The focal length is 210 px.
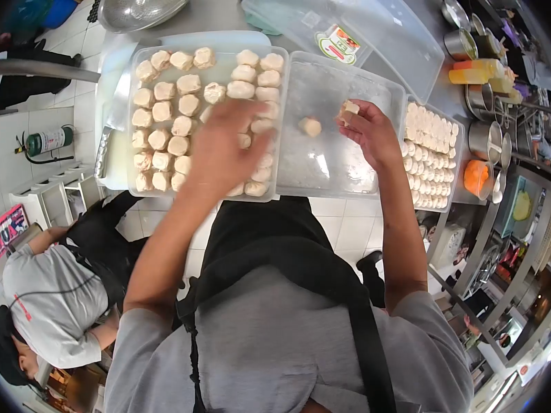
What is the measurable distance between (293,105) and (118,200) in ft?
3.470

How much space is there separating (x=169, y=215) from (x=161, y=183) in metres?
0.134

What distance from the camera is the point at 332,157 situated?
1.528 feet

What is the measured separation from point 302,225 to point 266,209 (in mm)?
134

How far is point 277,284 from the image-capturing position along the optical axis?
10.05 inches

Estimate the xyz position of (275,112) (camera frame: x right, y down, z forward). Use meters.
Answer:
(0.000, -0.167, 0.350)

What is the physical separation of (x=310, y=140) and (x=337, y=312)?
0.343 m

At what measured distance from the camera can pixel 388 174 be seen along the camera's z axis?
1.083ft

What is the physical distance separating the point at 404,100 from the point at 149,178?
1.955 feet

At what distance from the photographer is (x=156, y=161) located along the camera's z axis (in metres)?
0.341

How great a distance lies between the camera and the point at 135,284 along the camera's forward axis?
263 millimetres

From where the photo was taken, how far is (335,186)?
1.607 ft

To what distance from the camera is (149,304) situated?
247 mm

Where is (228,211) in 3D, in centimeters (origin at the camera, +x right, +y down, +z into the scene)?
(-16.4, 1.7, 72.1)

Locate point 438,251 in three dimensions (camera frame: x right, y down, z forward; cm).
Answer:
(98.6, 27.6, 97.5)

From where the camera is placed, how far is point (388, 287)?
13.75 inches

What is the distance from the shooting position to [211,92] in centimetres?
32.0
